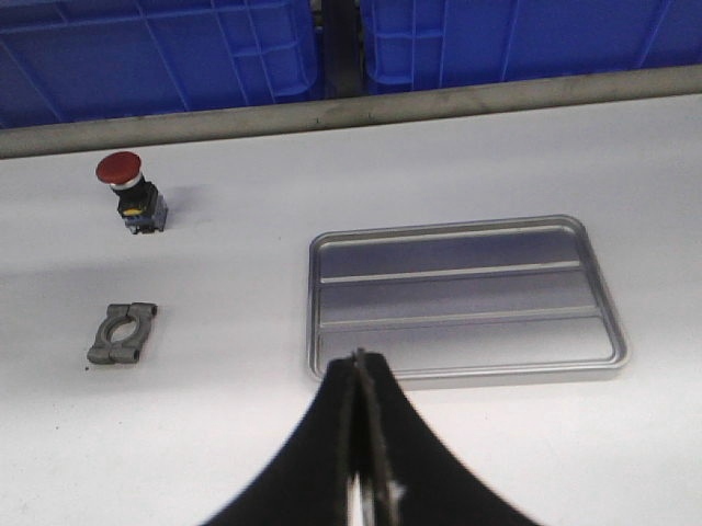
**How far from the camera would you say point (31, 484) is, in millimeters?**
377 mm

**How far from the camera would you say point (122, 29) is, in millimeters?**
488 mm

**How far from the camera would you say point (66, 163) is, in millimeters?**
589 mm

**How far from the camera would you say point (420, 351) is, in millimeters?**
406 mm

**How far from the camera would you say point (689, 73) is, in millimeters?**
540 mm

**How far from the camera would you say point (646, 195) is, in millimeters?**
481 mm

